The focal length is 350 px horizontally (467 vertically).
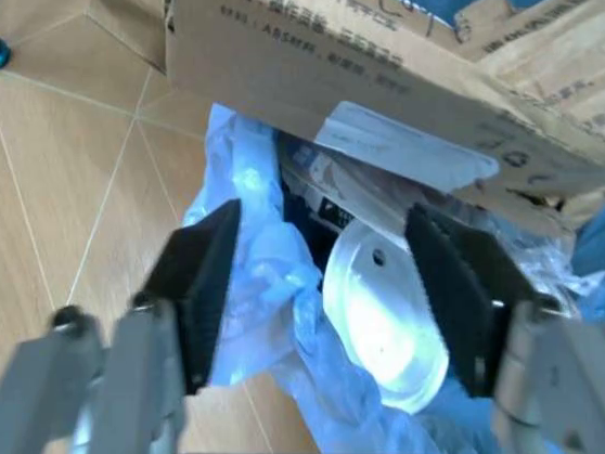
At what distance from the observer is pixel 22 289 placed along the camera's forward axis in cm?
37.0

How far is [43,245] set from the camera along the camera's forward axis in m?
0.382

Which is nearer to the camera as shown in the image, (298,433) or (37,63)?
(298,433)

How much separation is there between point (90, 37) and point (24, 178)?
15.7 cm

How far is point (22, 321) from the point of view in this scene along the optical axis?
0.362m

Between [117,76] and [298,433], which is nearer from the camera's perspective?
[298,433]

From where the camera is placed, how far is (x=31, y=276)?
0.373 m

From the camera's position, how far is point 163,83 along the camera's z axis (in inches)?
17.49

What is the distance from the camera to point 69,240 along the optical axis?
386 mm

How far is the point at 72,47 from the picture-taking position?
0.444 meters

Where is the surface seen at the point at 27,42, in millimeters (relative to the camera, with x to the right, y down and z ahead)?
(-346, -174, 440)

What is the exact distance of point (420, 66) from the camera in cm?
12.3

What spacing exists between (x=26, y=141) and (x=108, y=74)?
0.110m

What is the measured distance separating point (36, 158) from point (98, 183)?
3.00 inches

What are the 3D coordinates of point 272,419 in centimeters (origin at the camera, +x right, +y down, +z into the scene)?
(-3.0, 14.8, 36.2)

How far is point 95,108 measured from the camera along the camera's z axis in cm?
42.7

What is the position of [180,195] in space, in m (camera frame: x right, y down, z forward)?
(-0.141, -0.027, 0.412)

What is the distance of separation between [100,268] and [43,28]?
25.9cm

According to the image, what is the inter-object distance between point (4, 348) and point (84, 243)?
10.5 centimetres

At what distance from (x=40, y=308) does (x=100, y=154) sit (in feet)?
0.463
